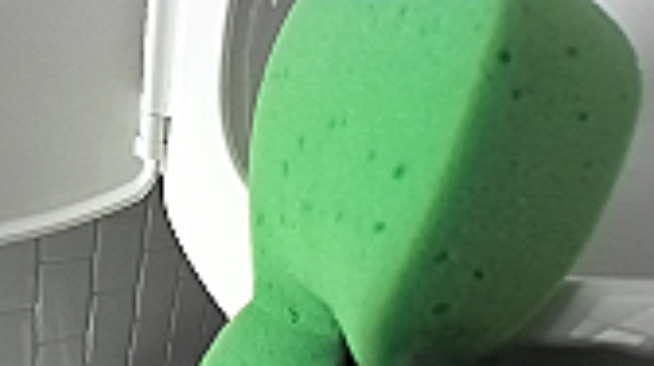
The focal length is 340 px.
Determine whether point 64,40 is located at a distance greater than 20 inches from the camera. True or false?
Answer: False.
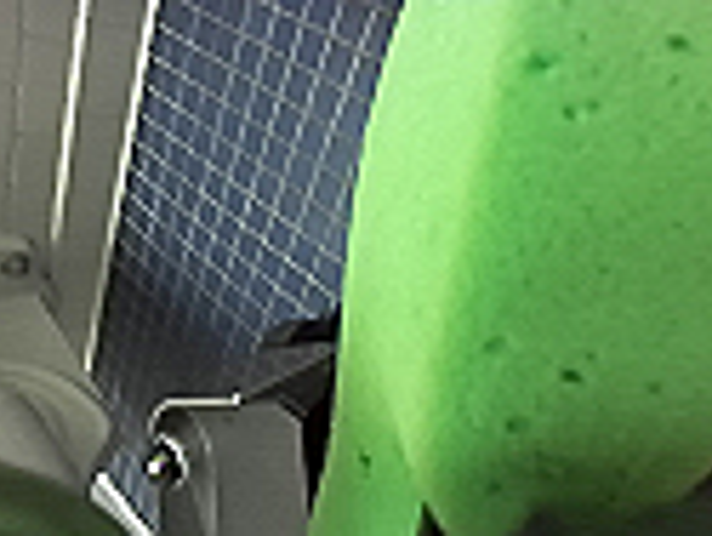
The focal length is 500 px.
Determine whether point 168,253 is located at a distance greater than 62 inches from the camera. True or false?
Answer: False.
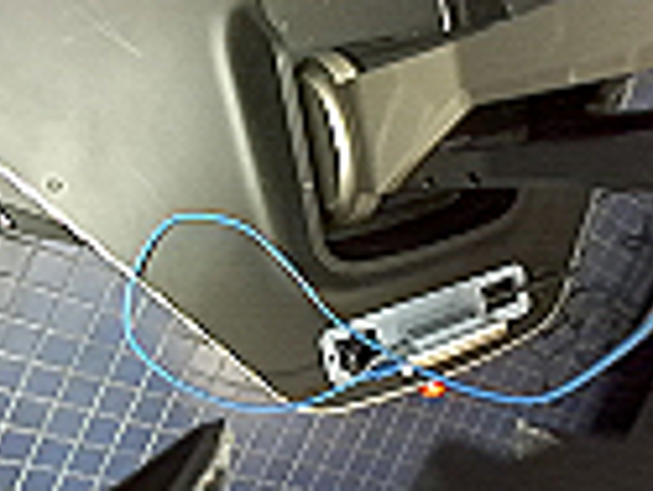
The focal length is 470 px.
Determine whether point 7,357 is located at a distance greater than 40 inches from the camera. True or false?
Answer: False.
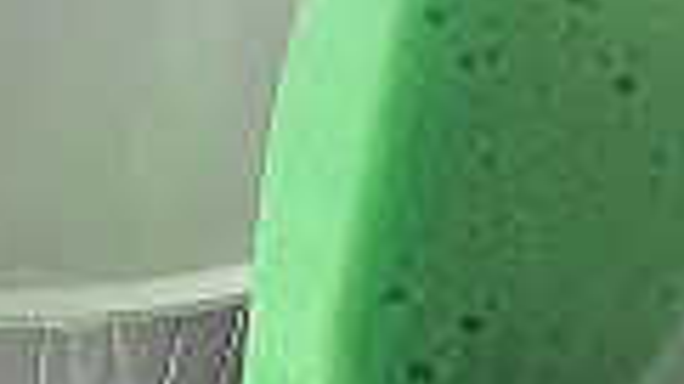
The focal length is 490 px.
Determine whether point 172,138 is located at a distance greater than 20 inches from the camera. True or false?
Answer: False.
